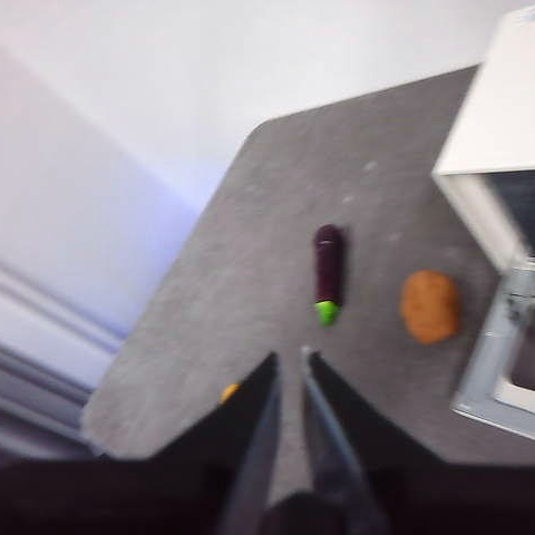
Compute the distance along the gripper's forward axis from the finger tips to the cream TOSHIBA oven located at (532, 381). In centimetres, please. 29.4
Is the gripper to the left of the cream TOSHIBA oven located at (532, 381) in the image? Yes.
